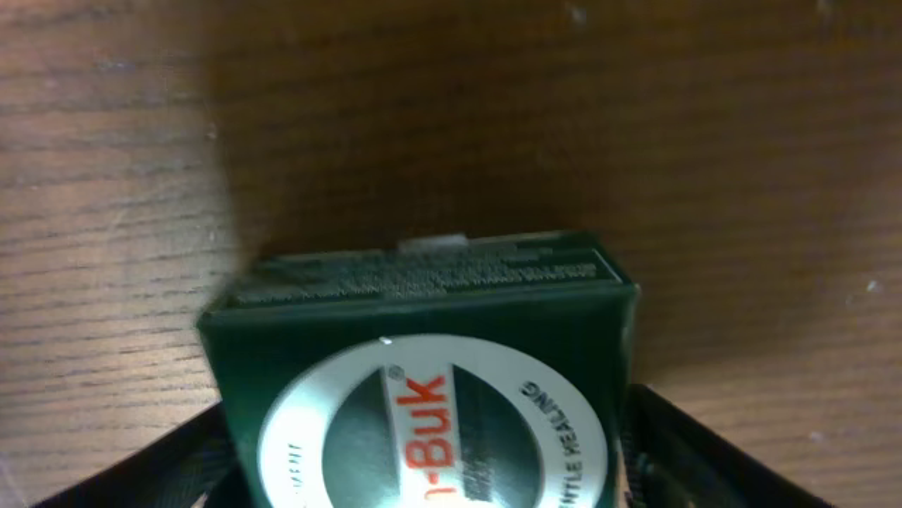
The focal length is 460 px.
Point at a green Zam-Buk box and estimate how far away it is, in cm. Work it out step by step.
Position in the image: (420, 364)
Opposite edges: (213, 370), (627, 370)
Size in pixels = 627 − 213 = 414 px
Real size ≈ 5.9 cm
Depth = focal length × real size / size in pixels = 460 × 5.9 / 414 = 6.6 cm
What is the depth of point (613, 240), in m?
0.086
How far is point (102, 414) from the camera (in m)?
0.099
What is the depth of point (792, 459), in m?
0.111
